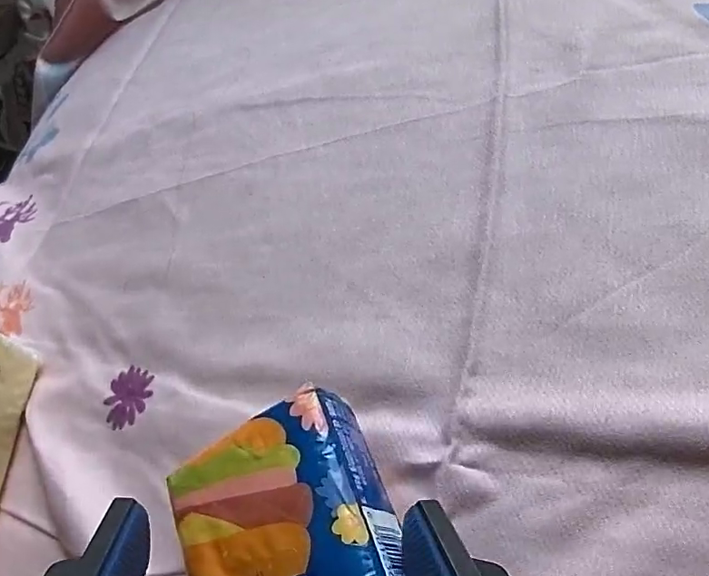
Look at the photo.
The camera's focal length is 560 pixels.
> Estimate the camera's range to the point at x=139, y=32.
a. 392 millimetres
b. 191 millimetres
a
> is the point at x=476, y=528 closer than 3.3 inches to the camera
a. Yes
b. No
b
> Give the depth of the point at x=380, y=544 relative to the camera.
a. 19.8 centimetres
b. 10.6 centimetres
b
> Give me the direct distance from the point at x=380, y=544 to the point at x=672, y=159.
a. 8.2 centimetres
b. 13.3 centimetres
b
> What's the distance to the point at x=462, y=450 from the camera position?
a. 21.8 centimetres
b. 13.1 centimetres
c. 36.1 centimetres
b
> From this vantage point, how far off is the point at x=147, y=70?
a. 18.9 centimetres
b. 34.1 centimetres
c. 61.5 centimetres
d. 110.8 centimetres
b
